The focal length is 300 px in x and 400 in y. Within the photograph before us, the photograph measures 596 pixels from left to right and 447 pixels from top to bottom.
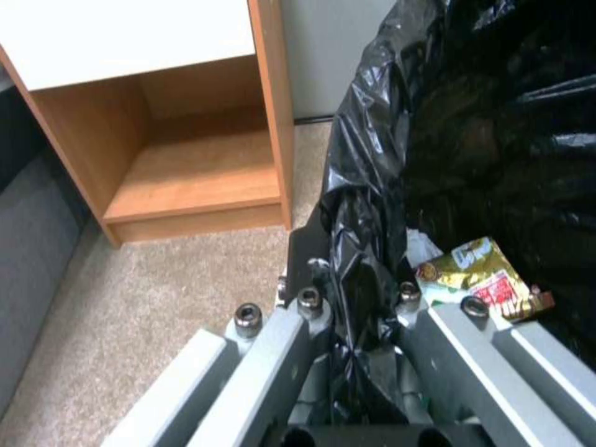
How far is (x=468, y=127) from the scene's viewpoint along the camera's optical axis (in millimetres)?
193

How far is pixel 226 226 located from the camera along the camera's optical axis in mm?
643

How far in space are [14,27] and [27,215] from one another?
0.816 ft

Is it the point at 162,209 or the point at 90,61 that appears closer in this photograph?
the point at 90,61

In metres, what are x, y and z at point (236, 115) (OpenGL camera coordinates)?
(-0.154, 0.214, -0.781)

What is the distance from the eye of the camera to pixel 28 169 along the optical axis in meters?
0.548

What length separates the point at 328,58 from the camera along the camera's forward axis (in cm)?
75.1

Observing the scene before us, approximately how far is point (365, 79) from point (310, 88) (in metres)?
0.714

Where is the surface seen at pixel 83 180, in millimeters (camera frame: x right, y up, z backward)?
(-405, 66, -575)

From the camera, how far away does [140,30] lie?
43.5 cm

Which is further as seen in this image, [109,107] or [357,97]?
[109,107]

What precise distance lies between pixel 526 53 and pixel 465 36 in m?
0.044

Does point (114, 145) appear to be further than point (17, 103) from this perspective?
Yes

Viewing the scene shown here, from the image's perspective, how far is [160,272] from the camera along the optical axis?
2.027 ft

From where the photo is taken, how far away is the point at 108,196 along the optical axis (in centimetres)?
63.7

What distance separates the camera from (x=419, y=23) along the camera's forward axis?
0.124 m
